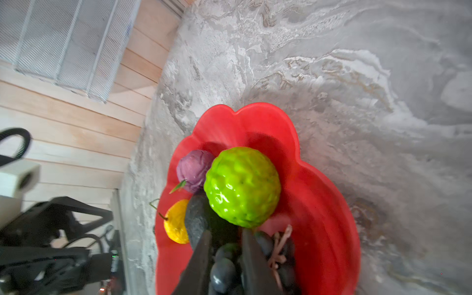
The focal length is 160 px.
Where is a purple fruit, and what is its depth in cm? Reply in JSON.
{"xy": [194, 165], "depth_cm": 21.0}
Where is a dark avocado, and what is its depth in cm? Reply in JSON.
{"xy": [202, 218], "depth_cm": 17.9}
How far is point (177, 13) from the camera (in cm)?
63.2
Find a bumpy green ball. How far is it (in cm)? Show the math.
Location: (241, 187)
Edges: (210, 168), (277, 204)
Span in pixels = √((277 - 210)² + (204 - 168)²) = 76 px
True span ≈ 6.9 cm
Distance from the camera = focal length × true span / span in pixels = 160 × 6.9 / 76 = 14.5 cm
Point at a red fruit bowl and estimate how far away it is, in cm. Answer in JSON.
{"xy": [312, 207], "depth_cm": 12.9}
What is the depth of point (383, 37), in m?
0.143
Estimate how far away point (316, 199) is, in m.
0.121
